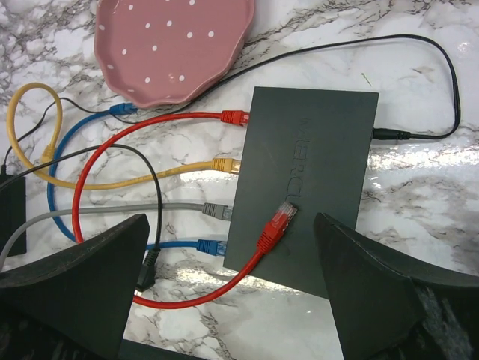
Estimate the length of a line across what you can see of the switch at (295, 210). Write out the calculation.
Actual span: about 15.6 cm
Edges: (282, 284), (317, 89)
Span in the image = sqrt((317 - 282)^2 + (284 - 89)^2) = 198 px
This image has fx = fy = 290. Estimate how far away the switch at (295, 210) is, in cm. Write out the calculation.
Distance from the camera = focal length * actual span / span in the image = 290 * 15.6 / 198 = 22.8 cm
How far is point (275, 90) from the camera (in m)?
0.24
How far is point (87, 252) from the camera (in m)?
0.10
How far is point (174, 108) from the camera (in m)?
0.31
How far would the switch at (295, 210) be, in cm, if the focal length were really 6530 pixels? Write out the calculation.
Distance from the camera = focal length * actual span / span in the image = 6530 * 15.6 / 198 = 514.5 cm
